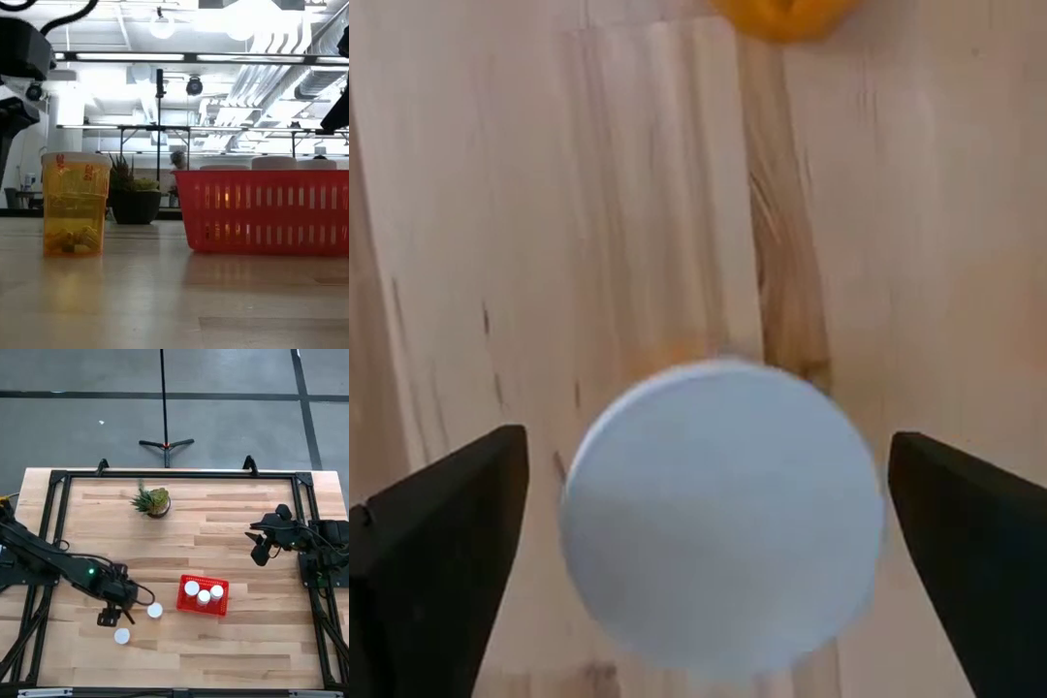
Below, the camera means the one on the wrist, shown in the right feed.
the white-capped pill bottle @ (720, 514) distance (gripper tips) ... 2.4 centimeters
